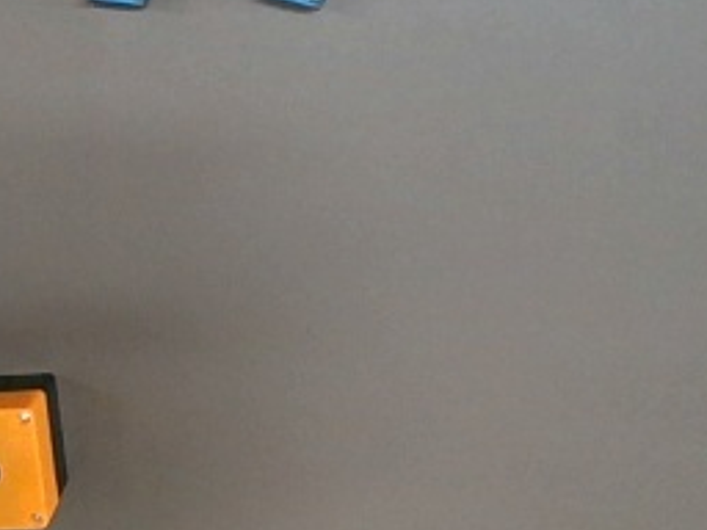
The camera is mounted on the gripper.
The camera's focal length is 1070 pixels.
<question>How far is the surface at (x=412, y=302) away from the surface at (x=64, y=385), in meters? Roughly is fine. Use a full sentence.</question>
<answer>The direct distance between the surface at (x=412, y=302) and the surface at (x=64, y=385) works out to 0.23 m.</answer>
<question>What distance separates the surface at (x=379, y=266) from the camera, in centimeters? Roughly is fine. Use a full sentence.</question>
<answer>The range from the camera to the surface at (x=379, y=266) is 67 cm.</answer>
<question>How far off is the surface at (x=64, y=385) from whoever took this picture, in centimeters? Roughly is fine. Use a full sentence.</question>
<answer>The z-distance from the camera to the surface at (x=64, y=385) is 67 cm.</answer>
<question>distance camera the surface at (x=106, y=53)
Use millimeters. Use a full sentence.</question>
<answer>The camera is separated from the surface at (x=106, y=53) by 625 mm.</answer>
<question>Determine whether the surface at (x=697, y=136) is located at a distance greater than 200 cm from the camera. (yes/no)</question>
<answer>No.</answer>
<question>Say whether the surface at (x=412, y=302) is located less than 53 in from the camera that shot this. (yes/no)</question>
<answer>Yes.</answer>
